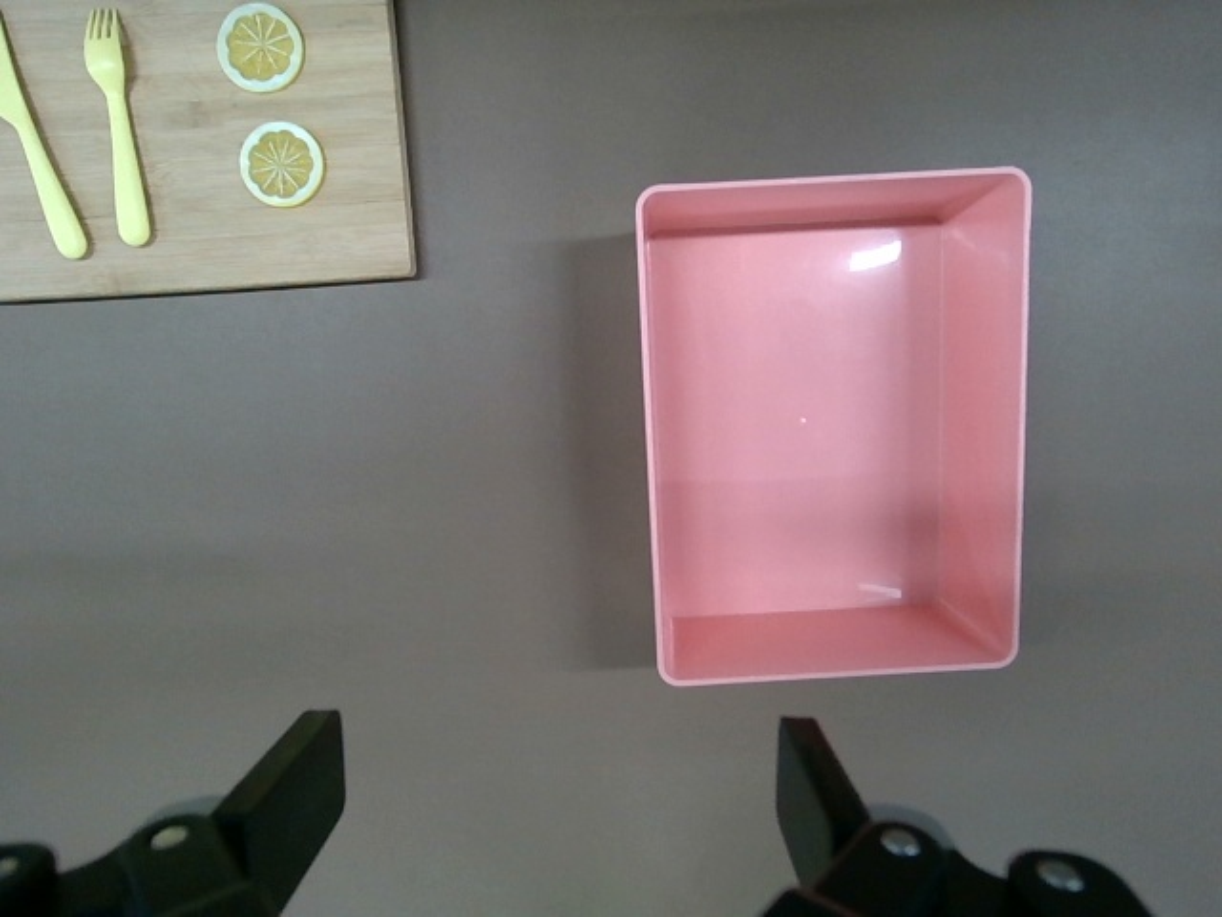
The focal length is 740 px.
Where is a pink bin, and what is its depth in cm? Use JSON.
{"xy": [833, 423], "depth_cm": 56.0}
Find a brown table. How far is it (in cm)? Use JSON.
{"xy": [497, 497], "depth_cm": 57.2}
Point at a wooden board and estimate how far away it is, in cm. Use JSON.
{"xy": [201, 180], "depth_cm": 52.7}
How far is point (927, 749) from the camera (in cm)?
60.1
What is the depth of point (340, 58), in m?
0.514
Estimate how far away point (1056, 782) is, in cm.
60.5
